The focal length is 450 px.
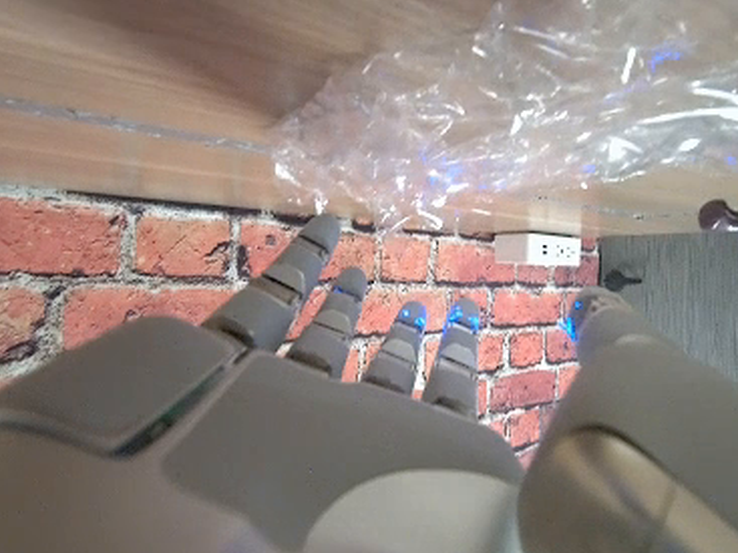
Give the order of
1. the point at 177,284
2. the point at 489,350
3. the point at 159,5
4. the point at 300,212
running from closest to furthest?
the point at 159,5, the point at 177,284, the point at 300,212, the point at 489,350

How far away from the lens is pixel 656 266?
1.71m

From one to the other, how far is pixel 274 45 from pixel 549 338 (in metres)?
0.81

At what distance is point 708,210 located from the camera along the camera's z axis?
217 mm

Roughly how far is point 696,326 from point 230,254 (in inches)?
68.94

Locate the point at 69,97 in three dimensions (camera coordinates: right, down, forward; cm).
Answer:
(-11.3, -6.3, 18.6)

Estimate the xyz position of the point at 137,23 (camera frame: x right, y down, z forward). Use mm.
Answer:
(-60, -61, 125)

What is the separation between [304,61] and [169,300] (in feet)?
1.28

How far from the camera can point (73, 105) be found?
0.20 m

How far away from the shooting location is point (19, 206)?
16.43 inches

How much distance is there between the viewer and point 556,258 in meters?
0.69

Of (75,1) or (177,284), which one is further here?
(177,284)

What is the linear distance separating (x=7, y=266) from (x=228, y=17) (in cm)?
40.1

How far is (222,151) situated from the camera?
0.26m

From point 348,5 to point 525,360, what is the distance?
0.77 meters

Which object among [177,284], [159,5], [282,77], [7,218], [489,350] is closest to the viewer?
[159,5]

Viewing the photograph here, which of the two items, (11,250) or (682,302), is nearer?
(11,250)

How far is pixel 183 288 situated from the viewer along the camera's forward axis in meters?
0.48

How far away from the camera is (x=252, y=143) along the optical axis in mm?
241

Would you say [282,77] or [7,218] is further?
[7,218]

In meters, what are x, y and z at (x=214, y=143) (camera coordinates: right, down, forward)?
(-0.079, -0.064, 0.243)

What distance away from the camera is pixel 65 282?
0.43 meters

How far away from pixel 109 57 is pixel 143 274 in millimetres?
353
